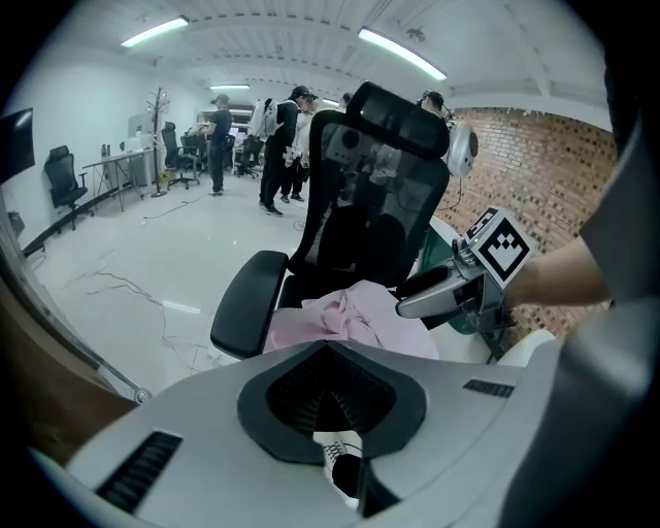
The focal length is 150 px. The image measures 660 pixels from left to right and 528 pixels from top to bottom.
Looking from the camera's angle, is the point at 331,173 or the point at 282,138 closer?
the point at 331,173

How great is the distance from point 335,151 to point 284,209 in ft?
6.685

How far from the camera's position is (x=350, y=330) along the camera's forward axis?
13.93 inches

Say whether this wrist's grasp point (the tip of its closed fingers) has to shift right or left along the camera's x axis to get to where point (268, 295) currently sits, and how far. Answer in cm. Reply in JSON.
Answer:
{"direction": "left", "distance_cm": 10.1}

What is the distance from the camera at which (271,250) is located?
142.8cm

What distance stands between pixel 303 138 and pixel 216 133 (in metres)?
1.343

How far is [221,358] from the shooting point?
0.583 m

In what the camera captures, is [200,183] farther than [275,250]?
Yes

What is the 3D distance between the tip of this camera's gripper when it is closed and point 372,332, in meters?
0.325

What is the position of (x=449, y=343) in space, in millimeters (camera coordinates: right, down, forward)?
(1030, 696, 1010)

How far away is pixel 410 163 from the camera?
0.434 m

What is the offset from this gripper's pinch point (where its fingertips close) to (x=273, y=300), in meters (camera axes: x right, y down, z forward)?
(-0.092, 0.010, 0.129)

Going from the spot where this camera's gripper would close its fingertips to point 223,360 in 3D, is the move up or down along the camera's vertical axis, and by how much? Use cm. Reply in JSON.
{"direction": "down", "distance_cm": 41.4}

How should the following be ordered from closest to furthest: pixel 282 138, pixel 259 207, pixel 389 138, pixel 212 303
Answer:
1. pixel 389 138
2. pixel 212 303
3. pixel 282 138
4. pixel 259 207

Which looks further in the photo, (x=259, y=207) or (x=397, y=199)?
(x=259, y=207)

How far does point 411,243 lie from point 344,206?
293mm

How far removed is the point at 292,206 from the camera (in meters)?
2.476

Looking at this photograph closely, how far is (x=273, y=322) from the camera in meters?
0.314

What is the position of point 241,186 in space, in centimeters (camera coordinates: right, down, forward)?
(-169.5, -151.4, 274.6)

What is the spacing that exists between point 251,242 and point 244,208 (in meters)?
0.867

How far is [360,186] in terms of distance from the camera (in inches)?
17.83

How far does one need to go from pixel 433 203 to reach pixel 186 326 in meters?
1.314

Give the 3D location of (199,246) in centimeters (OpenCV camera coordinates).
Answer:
(-111.8, -12.4, 115.6)

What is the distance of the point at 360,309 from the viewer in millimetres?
442

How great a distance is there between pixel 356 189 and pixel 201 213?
6.574ft

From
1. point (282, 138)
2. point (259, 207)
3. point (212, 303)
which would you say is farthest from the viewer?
point (259, 207)

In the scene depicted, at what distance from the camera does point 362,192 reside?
1.512 feet
